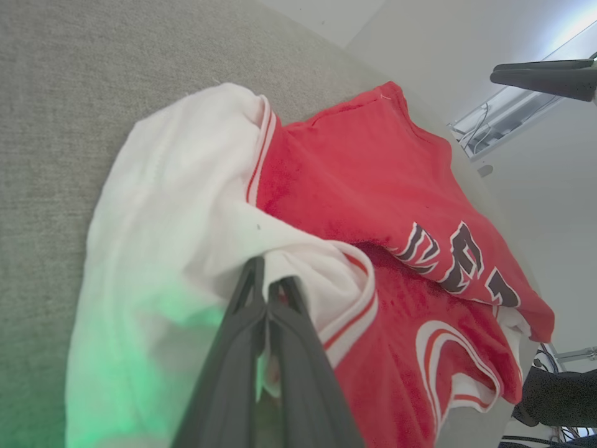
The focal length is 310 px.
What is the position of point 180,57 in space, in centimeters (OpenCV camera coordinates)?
(-7.2, -10.2, 17.7)

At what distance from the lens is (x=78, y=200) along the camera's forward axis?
0.10m

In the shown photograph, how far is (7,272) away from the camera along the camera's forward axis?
83mm

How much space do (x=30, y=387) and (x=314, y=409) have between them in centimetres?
8.0

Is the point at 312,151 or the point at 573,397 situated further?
the point at 573,397

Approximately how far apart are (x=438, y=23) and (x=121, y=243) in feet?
2.91

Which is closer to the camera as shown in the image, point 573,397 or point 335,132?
point 335,132

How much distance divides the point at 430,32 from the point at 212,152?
83.3 centimetres

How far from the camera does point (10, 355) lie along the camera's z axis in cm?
7.7

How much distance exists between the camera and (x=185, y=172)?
0.407ft

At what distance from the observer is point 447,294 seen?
237mm

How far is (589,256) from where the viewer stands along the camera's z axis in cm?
124.5

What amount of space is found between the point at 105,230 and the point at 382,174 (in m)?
0.20

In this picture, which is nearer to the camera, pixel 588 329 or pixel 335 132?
pixel 335 132

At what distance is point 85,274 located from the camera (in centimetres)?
9.5

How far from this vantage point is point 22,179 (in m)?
0.10

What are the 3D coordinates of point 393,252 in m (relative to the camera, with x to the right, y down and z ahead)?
(0.059, 0.018, 0.198)

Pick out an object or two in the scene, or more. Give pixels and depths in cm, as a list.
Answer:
- garment (359,174): 22.4 cm
